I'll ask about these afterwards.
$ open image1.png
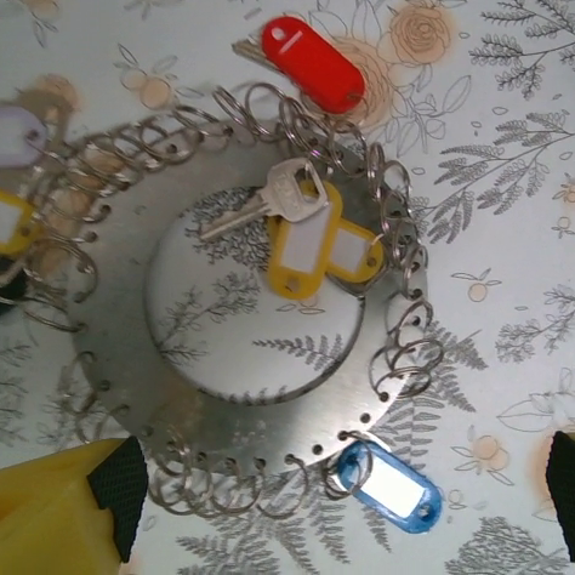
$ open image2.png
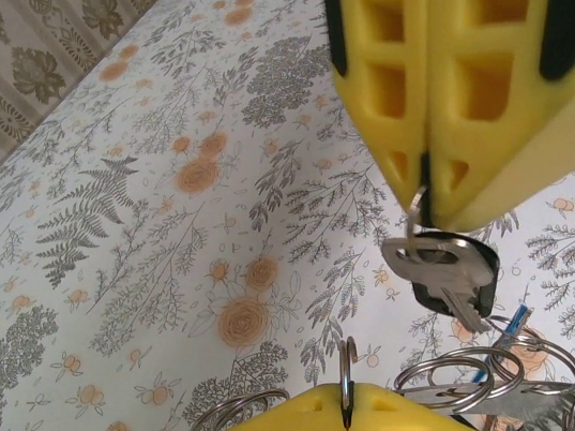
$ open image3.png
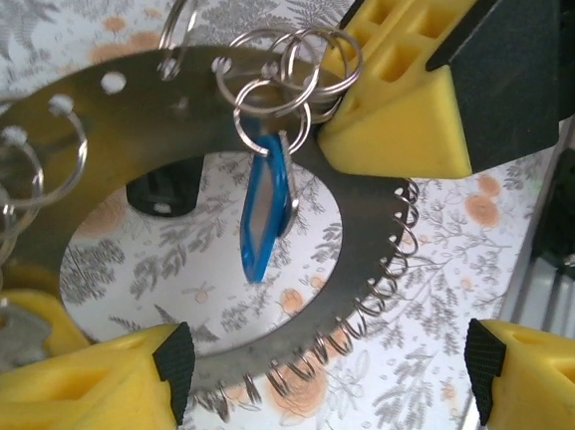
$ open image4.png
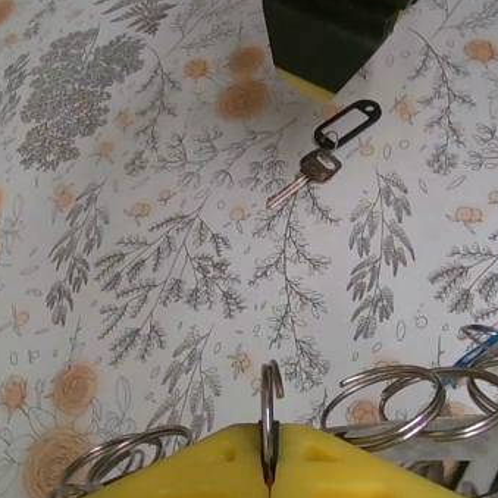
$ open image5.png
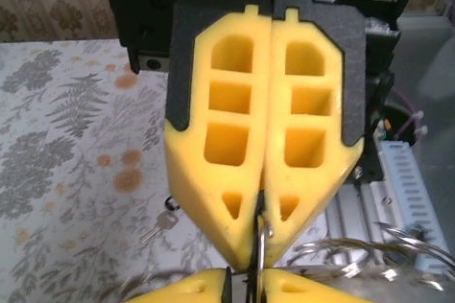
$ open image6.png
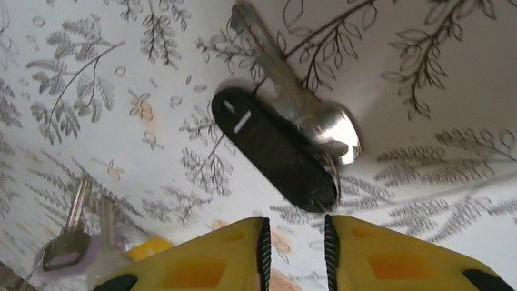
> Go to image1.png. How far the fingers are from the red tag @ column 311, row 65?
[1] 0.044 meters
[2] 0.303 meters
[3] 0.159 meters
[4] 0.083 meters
3
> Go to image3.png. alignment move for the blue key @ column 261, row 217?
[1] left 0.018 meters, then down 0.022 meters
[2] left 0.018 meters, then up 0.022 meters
2
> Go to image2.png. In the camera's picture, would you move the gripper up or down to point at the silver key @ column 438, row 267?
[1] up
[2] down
1
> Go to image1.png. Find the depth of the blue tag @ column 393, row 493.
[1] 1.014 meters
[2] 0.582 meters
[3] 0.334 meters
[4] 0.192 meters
4
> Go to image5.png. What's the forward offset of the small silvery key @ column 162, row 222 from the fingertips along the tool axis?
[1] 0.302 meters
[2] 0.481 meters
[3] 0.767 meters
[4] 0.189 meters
1
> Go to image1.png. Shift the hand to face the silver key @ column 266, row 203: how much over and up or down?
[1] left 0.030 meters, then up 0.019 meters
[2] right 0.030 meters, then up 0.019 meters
1
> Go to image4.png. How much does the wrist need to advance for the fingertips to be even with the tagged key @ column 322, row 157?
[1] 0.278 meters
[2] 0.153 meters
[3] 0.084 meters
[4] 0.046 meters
1
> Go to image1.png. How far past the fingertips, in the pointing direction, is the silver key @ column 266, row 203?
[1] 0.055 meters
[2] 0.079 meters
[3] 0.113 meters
3
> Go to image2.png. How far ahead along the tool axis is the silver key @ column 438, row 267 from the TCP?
0.018 meters
